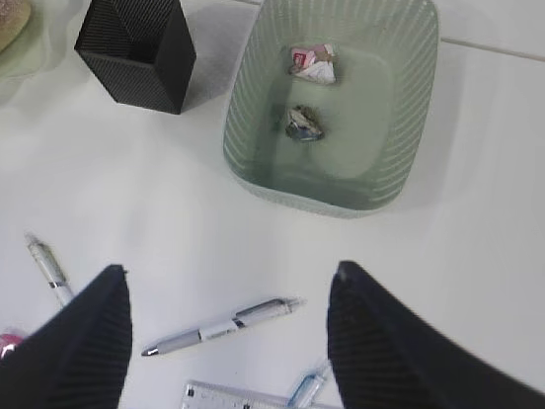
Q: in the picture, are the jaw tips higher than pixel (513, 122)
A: no
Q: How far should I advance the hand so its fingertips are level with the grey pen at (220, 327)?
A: 23.6 cm
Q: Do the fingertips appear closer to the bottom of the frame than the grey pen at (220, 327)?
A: no
